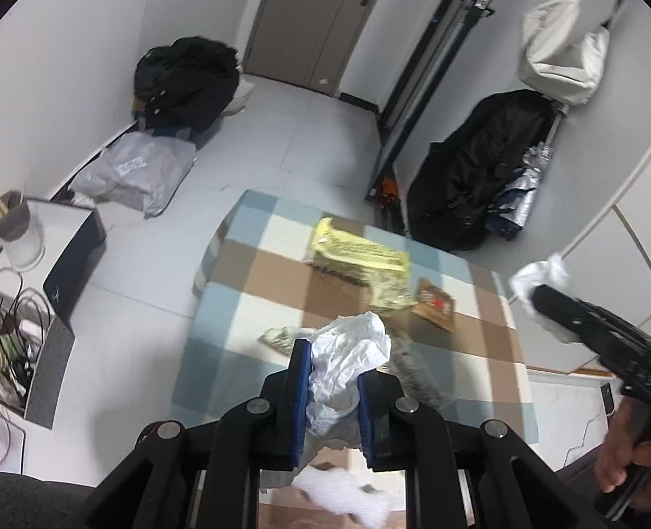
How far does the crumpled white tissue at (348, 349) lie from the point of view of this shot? Around 0.111 metres
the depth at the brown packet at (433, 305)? Around 0.352 metres
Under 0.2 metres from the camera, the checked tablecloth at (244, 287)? No
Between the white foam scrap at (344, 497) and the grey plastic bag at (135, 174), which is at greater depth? The grey plastic bag
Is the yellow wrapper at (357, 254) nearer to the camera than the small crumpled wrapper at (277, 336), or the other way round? The small crumpled wrapper
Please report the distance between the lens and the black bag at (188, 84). Around 0.798 metres
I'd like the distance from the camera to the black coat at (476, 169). Around 0.510 metres
